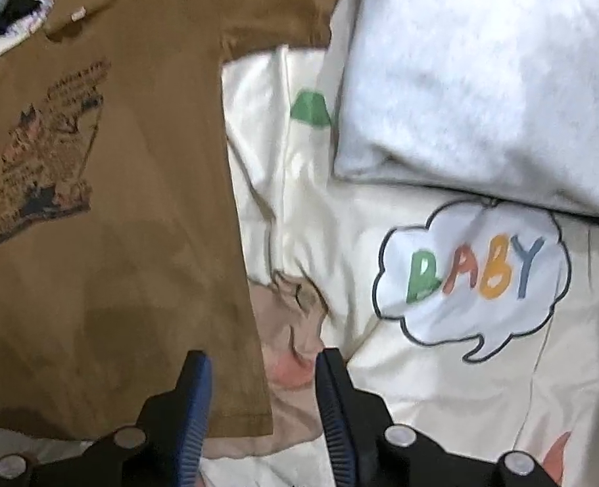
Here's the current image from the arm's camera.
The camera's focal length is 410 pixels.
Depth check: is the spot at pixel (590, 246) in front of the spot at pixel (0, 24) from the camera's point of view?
Yes.

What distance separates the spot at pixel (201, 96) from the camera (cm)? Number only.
40.7

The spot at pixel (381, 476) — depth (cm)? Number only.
6.7

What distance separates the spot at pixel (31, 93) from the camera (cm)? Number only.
45.4

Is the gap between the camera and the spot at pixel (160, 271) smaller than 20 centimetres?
No.

